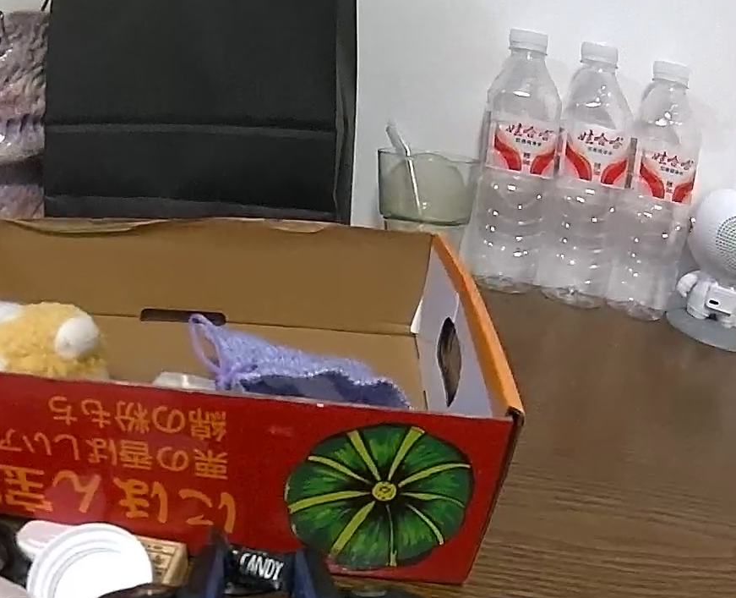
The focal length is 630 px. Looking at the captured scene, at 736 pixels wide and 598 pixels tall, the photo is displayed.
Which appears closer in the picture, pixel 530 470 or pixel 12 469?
pixel 12 469

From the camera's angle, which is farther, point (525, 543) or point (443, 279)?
point (443, 279)

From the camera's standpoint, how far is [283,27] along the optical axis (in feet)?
1.414

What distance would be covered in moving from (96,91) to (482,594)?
45.9cm

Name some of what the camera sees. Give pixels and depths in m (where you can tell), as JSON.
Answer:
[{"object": "glass cup", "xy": [426, 189]}, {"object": "white figurine speaker", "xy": [720, 260], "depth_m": 0.485}, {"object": "white round lid", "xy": [88, 560], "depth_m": 0.164}, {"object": "small black candy packet", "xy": [260, 567]}]

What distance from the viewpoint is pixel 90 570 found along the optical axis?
0.162 meters

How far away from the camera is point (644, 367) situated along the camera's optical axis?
0.422m

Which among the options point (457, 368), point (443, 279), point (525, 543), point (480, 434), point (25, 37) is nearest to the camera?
point (480, 434)

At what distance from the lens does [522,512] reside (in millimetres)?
252

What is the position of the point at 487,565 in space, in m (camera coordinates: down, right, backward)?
(0.097, 0.047, -0.218)

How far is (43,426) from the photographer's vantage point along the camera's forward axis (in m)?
0.180

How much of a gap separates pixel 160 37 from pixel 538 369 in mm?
370

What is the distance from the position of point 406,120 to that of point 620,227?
0.208m

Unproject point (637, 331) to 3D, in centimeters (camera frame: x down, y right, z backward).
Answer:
(1.9, 22.7, -49.5)

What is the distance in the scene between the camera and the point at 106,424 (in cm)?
18.0

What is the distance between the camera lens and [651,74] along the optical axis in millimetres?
506

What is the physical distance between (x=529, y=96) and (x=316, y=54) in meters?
0.175

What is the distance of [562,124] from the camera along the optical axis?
1.617ft
